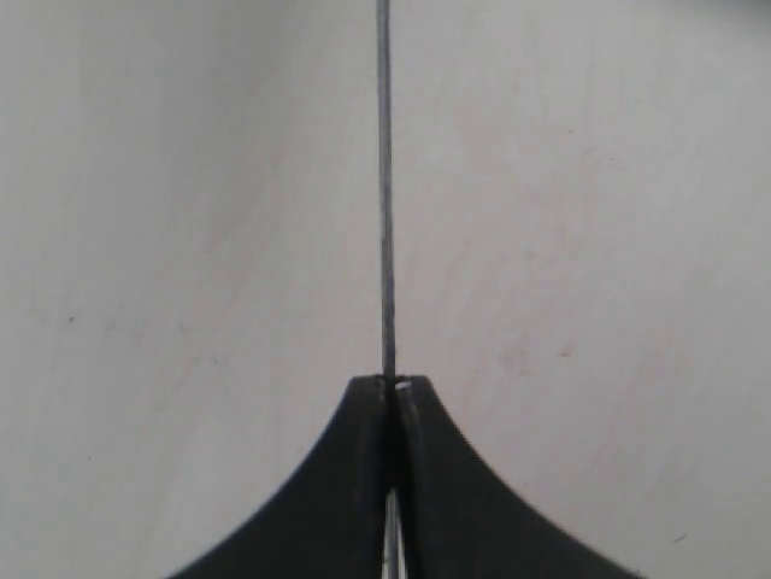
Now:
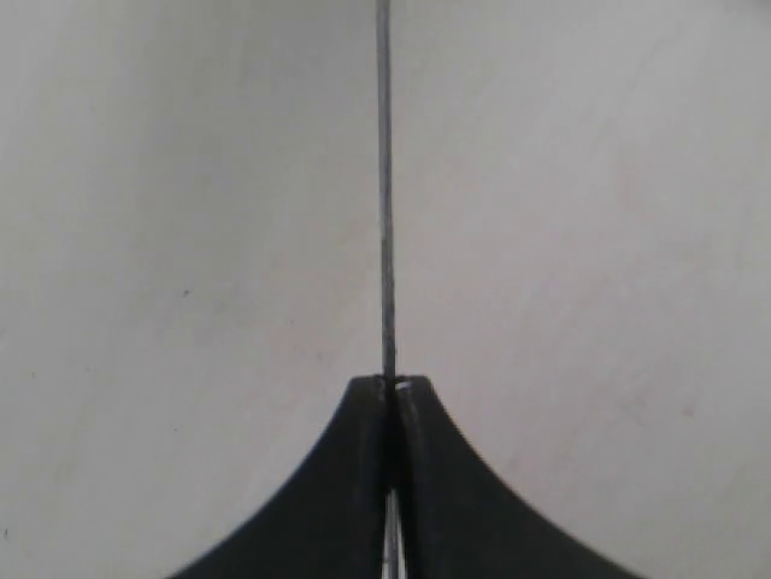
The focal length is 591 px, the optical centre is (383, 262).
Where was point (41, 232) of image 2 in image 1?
out of view
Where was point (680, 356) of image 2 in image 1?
[548, 303]
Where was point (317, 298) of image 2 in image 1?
[202, 304]
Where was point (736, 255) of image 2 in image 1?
[582, 197]
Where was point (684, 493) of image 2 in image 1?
[575, 433]
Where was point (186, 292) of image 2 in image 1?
[71, 320]
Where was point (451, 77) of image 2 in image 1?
[288, 61]
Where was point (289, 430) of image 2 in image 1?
[200, 440]
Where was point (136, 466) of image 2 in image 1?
[58, 503]
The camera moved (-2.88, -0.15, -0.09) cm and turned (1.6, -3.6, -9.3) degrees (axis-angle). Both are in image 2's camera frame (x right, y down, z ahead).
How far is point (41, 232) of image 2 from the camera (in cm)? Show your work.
In image 1: out of view, so can't triangulate
Depth by eye ≈ 25.8 cm
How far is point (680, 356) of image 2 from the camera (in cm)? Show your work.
In image 1: (548, 303)
Lens distortion: small
Without the rotation = (548, 303) rotated by (-1.6, 3.6, 9.3) degrees = (579, 350)
Parallax in x = 579 - 680 = -101 px
Pixels from centre = 579 - 383 = 196 px
Depth = (focal length · move right - pixels from centre · move ahead) / parallax = (591 · (-2.88) - 196 · (-0.09)) / (-101) = (-1702.08 - (-17.64)) / (-101) = -1684.44 / (-101) = 16.7 cm
